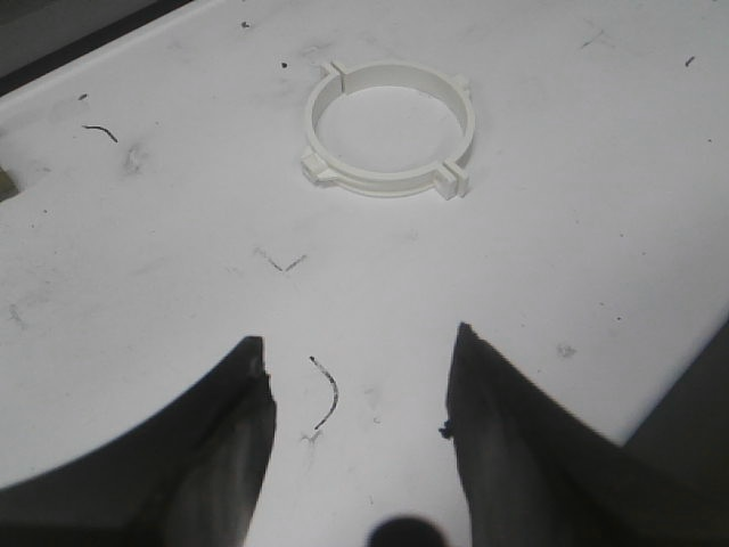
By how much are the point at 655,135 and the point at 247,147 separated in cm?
30.3

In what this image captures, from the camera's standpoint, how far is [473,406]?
0.342 feet

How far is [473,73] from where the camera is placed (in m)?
0.455

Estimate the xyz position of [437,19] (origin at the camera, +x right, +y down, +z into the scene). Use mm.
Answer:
(63, -200, 491)

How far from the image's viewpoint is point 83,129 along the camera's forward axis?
1.401 feet

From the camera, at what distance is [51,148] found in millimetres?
417

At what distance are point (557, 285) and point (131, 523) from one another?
0.328 meters

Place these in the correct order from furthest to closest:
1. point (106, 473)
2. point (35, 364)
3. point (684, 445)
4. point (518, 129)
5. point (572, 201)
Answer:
1. point (518, 129)
2. point (572, 201)
3. point (35, 364)
4. point (684, 445)
5. point (106, 473)

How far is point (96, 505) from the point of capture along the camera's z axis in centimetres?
6.1

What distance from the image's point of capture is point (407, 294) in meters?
0.350

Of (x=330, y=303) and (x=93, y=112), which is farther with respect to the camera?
(x=93, y=112)

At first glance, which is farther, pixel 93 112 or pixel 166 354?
pixel 93 112

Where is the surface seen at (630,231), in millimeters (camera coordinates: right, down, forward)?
(176, -11, 373)

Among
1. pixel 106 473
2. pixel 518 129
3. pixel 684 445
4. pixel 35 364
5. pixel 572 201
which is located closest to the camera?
pixel 106 473

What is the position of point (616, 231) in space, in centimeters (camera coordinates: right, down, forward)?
(16.7, -1.1, 37.3)

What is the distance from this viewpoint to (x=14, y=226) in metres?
0.381

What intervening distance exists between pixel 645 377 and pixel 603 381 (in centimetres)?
2.4

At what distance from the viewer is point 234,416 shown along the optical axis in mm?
90

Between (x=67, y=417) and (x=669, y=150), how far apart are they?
431 millimetres

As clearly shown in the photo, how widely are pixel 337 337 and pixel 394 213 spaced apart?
0.098 metres

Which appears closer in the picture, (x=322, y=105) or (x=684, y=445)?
(x=684, y=445)

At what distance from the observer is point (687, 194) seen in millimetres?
389

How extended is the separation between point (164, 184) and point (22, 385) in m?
0.155
